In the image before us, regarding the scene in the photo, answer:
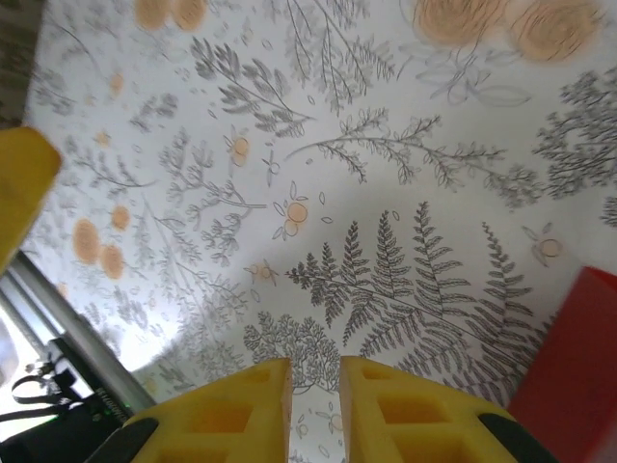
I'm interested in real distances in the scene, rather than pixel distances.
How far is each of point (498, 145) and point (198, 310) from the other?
212mm

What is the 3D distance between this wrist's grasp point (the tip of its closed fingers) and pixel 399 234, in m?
0.110

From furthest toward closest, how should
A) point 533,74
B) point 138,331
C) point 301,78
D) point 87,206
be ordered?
1. point 87,206
2. point 138,331
3. point 301,78
4. point 533,74

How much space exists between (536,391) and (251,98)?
0.211 metres

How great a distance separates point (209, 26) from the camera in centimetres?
24.3

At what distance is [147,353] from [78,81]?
0.778ft

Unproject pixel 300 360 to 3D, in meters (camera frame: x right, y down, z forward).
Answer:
(-0.007, 0.077, 0.224)

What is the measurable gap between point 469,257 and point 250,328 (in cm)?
14.1

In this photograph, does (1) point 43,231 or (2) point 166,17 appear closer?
(2) point 166,17

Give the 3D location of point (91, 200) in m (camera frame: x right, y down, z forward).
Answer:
(-0.189, -0.027, 0.321)

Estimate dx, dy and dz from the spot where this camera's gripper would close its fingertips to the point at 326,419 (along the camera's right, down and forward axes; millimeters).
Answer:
(8, 73, 124)

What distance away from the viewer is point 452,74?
0.564 feet

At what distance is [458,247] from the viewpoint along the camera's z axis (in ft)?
0.576

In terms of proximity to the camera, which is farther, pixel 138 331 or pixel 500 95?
pixel 138 331

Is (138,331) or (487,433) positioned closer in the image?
(487,433)

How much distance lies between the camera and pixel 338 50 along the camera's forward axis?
0.653 feet

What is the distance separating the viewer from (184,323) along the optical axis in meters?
0.273

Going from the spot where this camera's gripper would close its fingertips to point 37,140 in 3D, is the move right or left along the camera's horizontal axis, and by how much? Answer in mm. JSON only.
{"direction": "left", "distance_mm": 92}

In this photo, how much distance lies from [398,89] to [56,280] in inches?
14.07

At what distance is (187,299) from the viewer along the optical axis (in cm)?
26.9

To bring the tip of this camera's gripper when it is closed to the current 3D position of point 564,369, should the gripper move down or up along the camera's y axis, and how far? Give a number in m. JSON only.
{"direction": "down", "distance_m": 0.019}

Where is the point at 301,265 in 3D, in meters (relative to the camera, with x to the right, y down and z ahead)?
(-0.006, 0.020, 0.219)

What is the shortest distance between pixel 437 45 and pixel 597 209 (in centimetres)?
9.9

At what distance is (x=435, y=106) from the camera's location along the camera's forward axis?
177mm

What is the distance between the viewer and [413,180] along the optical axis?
0.604 ft

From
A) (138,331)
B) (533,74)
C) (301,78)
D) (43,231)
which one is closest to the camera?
(533,74)

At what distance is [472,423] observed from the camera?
0.060 m
